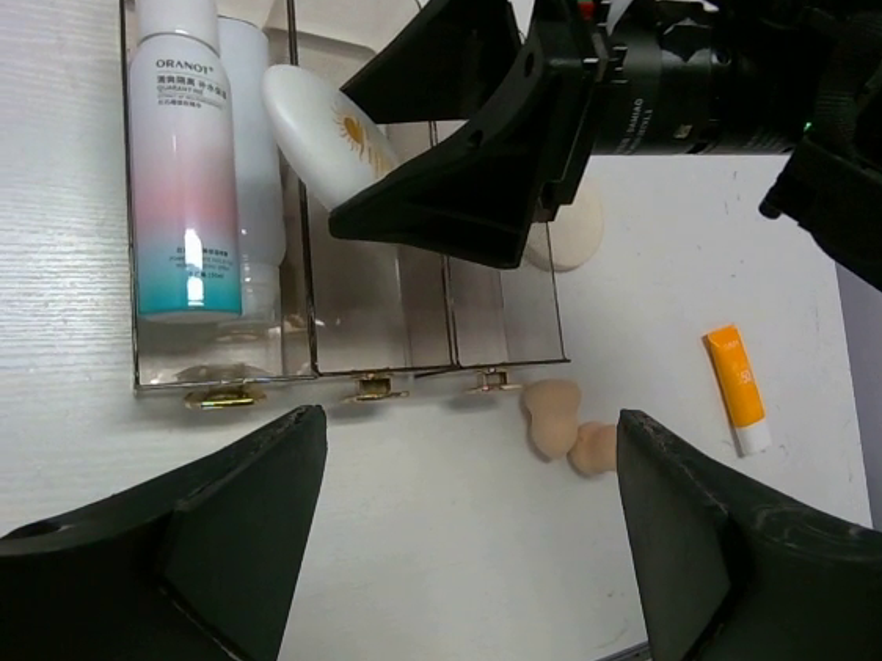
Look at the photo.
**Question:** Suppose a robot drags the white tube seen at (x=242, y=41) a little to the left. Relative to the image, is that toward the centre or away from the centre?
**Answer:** away from the centre

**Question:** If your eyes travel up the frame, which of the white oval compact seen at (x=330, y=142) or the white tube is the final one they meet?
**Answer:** the white tube

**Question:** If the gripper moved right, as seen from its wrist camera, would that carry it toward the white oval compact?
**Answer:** no

